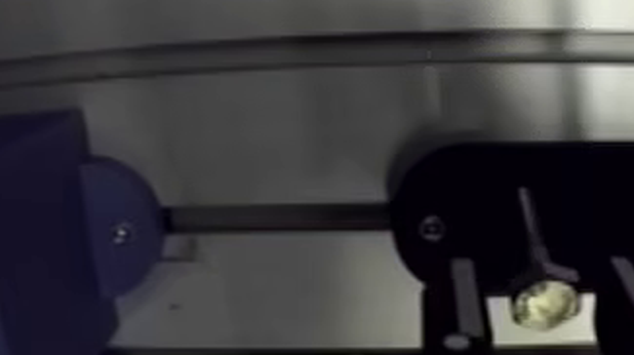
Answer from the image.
the depth at the surface at (344, 158) in cm? Leave out the unit.
21.9
From the camera, how far is the slotted aluminium tabletop near (562, 16) in cm? Leave out the unit.
19.8
I want to know how far the surface at (309, 223) is from the camera. Report lengths in cm. Leave out the unit.
23.2
If I'm looking through this camera, how far away is the surface at (155, 227) in cm? Leave out the unit.
22.7
Let me know the depth of the surface at (330, 291). Report lengths in cm. Leave out the unit.
23.2
